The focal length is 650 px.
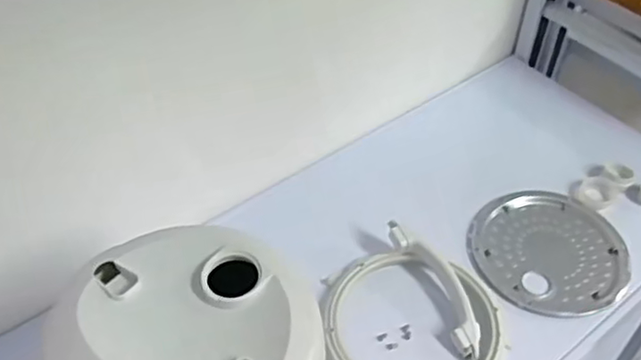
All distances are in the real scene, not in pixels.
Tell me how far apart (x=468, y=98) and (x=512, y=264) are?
1.561ft

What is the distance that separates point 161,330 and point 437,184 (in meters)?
0.849

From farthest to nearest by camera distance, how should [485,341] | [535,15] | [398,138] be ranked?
[398,138], [535,15], [485,341]

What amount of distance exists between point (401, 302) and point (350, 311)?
0.199 feet

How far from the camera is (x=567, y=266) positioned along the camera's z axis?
2.535 ft

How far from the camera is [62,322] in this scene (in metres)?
0.467

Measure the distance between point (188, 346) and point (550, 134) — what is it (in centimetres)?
82.1

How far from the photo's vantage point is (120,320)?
0.472 meters

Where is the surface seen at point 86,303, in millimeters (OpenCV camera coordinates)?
(-172, 90, 480)

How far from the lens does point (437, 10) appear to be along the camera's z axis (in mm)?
920

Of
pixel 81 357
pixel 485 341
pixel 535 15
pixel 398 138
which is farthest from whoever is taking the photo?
pixel 398 138

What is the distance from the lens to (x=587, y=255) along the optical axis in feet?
2.561

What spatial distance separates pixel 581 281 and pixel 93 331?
1.814 feet

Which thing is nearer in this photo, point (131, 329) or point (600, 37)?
point (131, 329)

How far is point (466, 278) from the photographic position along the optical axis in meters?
0.730

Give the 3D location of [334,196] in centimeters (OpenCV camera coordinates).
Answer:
(2.8, 3.4, 129.1)

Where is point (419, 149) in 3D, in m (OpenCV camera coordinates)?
(0.191, -0.059, 1.244)

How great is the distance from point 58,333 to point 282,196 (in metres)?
0.816

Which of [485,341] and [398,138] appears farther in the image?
[398,138]

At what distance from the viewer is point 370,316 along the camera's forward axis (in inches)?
28.02

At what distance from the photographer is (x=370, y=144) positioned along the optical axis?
125.0 cm

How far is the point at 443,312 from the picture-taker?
0.724 metres

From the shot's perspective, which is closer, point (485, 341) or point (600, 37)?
point (485, 341)
